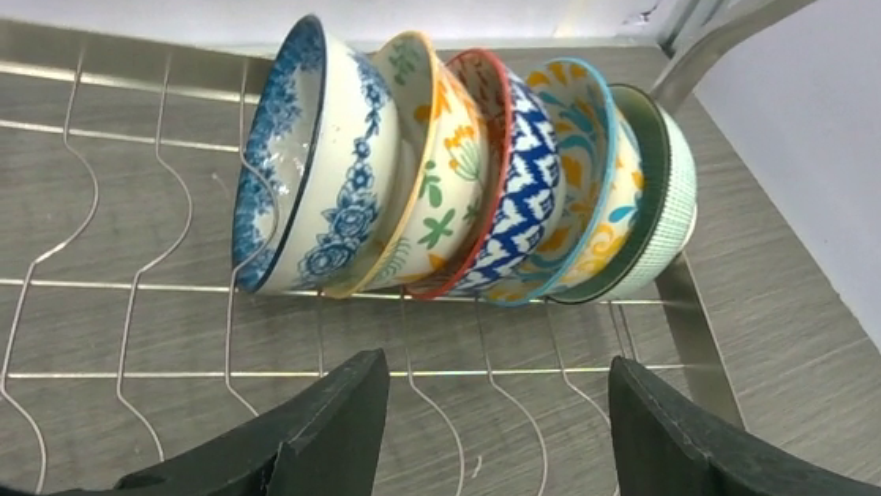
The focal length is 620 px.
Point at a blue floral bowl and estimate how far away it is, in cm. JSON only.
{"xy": [321, 154], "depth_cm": 21.8}
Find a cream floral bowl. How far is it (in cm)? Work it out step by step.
Pixel: (444, 128)
Opposite edges: (395, 285), (442, 65)
Span in pixels = √((442 - 395)² + (285 - 65)²) = 225 px
Real span ≈ 9.0 cm
Depth = focal length × real span / span in pixels = 620 × 9.0 / 225 = 24.8 cm
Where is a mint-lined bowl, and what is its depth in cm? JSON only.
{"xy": [668, 212], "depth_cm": 27.7}
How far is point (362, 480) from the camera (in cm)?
12.4
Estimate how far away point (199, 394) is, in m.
0.289
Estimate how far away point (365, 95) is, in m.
0.229
